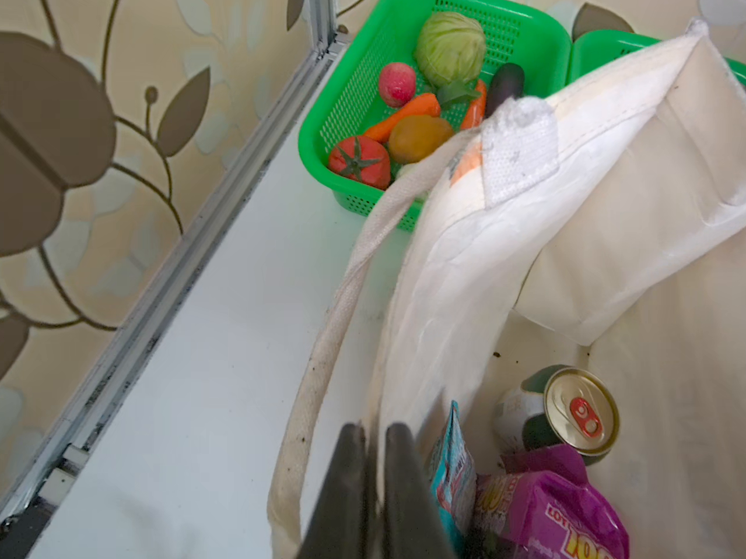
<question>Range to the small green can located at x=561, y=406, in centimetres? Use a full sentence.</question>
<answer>In this image, the depth of the small green can located at x=561, y=406 is roughly 25.4 cm.</answer>
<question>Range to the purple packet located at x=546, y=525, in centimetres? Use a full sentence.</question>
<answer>In this image, the depth of the purple packet located at x=546, y=525 is roughly 18.9 cm.</answer>
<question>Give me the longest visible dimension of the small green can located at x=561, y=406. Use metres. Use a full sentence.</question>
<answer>The longest side of the small green can located at x=561, y=406 is approximately 0.085 m.</answer>
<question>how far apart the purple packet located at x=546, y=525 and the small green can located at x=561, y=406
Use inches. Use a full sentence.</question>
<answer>The small green can located at x=561, y=406 lies at a distance from the purple packet located at x=546, y=525 of about 3.1 in.</answer>
